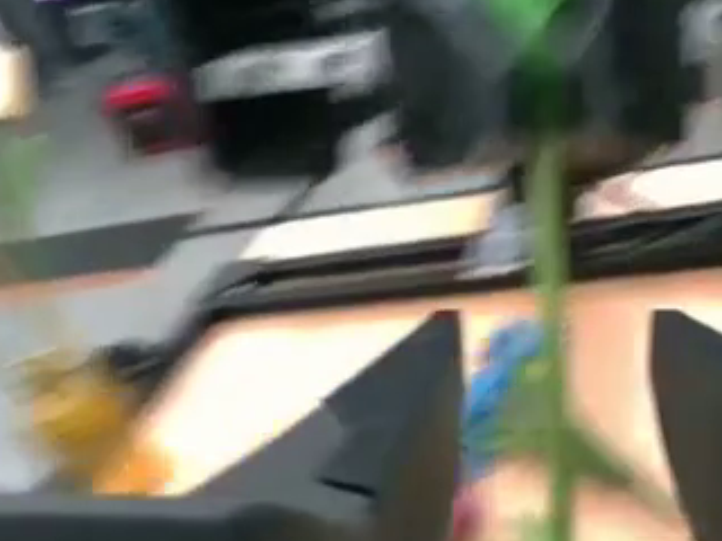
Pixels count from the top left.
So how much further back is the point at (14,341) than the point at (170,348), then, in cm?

222.0

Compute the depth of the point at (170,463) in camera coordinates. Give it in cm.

62.2

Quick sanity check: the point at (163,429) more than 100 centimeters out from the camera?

no

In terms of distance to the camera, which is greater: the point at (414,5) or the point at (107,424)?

point at (107,424)

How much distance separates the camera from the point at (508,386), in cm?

50.2

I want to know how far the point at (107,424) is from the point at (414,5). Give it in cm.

49.2

